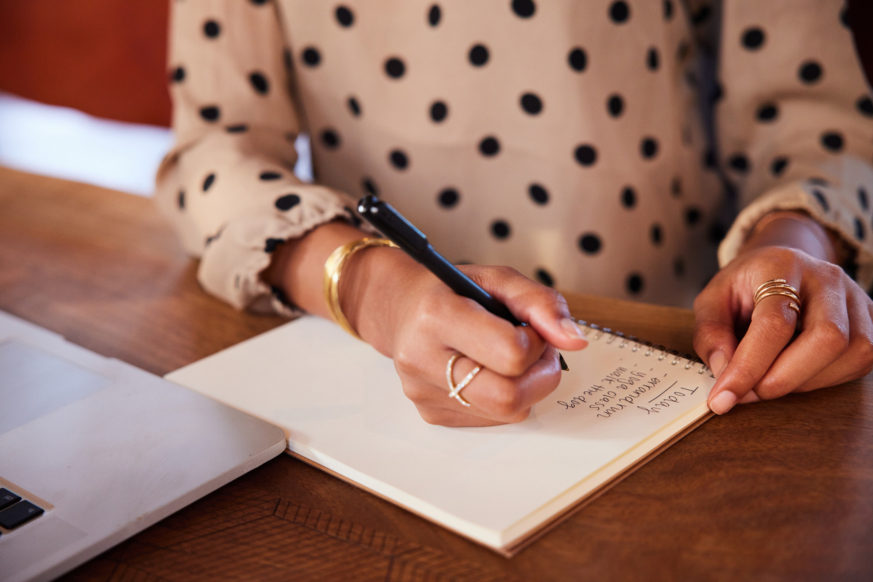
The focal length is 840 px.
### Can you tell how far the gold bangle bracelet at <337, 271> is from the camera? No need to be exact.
46 cm

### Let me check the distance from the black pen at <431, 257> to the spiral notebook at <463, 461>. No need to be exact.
9 cm

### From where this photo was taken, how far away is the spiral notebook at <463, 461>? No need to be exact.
36 cm

